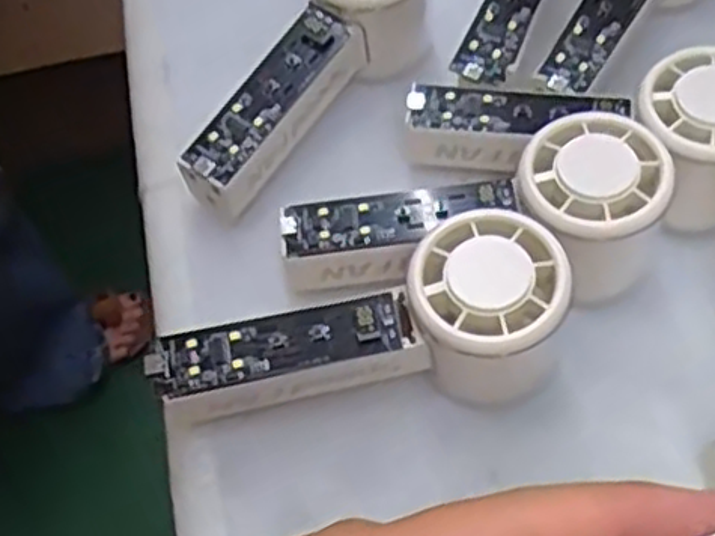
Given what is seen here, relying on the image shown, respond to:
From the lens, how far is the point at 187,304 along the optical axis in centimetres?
40.6

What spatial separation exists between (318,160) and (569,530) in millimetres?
291

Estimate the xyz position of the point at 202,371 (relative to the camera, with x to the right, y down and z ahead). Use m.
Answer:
(-0.056, 0.038, 0.342)

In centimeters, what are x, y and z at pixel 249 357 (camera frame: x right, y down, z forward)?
(-3.9, 3.3, 34.4)

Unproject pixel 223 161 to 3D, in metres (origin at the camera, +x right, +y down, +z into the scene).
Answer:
(-0.056, -0.044, 0.395)

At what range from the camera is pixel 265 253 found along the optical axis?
406 millimetres

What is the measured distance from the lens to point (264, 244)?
1.344 feet

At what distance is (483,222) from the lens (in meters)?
0.34

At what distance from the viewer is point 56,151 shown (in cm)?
122.7

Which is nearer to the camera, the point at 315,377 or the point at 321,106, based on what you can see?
the point at 315,377

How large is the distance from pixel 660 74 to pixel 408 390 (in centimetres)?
16.5

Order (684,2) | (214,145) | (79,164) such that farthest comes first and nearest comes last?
1. (79,164)
2. (684,2)
3. (214,145)

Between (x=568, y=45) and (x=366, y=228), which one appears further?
(x=568, y=45)

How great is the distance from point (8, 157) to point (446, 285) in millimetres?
1000

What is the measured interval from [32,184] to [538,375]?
1.04 m

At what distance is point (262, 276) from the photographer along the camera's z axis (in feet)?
1.31

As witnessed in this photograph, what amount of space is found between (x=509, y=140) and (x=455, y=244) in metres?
0.08

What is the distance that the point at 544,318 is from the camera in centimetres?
32.5

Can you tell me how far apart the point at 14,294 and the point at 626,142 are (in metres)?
0.79

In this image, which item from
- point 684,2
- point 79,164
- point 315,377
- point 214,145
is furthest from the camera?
point 79,164

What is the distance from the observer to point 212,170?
1.285ft

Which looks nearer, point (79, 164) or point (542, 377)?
point (542, 377)

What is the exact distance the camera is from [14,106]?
3.707ft
